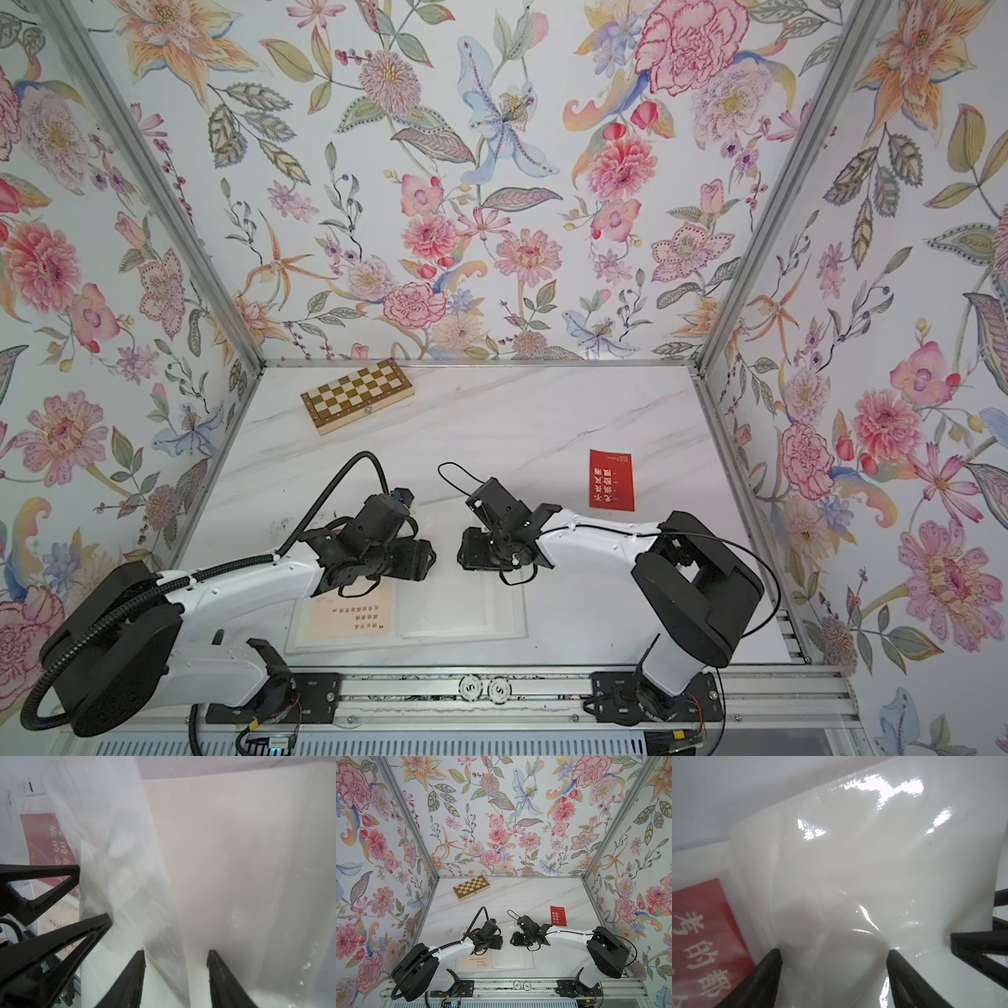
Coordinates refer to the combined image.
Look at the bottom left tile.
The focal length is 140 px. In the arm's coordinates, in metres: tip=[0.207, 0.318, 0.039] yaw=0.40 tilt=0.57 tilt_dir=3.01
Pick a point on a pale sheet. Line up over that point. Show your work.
Pale sheet: pixel (240, 867)
Where the gripper would land: (188, 942)
Gap right in the picture ≈ 0.033 m
Gap up in the picture ≈ 0.058 m
Picture right, in the arm's axes = (cos(yaw), sin(yaw)) = (cos(0.40), sin(0.40)) = (0.921, 0.389)
Picture up, in the arm's axes = (-sin(yaw), cos(yaw)) = (-0.389, 0.921)
Move = gap right × picture right + gap up × picture up = 0.033 × (0.921, 0.389) + 0.058 × (-0.389, 0.921) = (0.008, 0.066) m
Target = tip + move = (0.207, 0.318) + (0.008, 0.066) = (0.215, 0.384) m
Length of the move = √(0.008² + 0.066²) = 0.066 m
Lined up before moving (within 0.02 m)? 0.066 ≥ 0.02, so no
